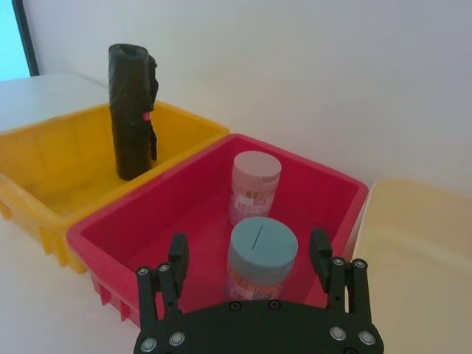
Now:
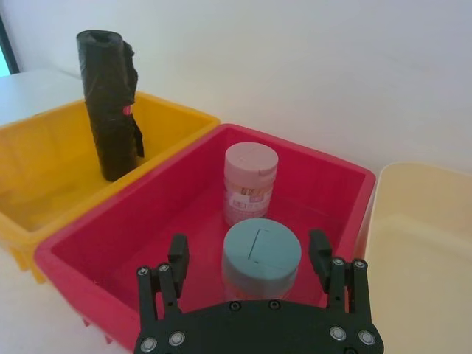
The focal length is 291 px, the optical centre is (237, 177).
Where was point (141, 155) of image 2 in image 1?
[154, 159]
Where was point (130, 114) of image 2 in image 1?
[149, 120]
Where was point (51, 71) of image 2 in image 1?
[70, 75]
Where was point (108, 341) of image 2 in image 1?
[122, 319]
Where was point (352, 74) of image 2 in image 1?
[351, 94]
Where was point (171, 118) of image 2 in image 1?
[184, 125]
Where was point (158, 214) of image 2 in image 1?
[170, 211]
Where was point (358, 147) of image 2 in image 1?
[355, 162]
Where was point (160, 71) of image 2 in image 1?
[174, 82]
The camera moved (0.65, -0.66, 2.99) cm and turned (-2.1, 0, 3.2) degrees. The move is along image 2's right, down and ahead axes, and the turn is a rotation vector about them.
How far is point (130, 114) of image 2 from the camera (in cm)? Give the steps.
Same point in image 1: (149, 120)
Lens distortion: small
Without the rotation = (149, 120) rotated by (2.1, 0, -3.2) degrees = (145, 114)
Disparity in x = 145 − 130 = 15 px
Pixels from centre = 145 − 237 = -92 px
Depth = (focal length × move right − pixels from centre × move ahead) / disparity = (291 × 0.65 − (-92) × 2.99) / 15 = (189.15 − (-275.08)) / 15 = 464.23 / 15 = 30.9 cm
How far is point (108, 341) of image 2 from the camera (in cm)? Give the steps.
Same point in image 1: (122, 319)
Lens distortion: small
Without the rotation = (122, 319) rotated by (2.1, 0, -3.2) degrees = (132, 312)
Disparity in y = 312 − 341 = -29 px
Pixels from centre = 312 − 177 = 135 px
Depth = (focal length × move down − pixels from centre × move ahead) / disparity = (291 × (-0.66) − 135 × 2.99) / (-29) = (-192.06 − 403.65) / (-29) = -595.71 / (-29) = 20.5 cm
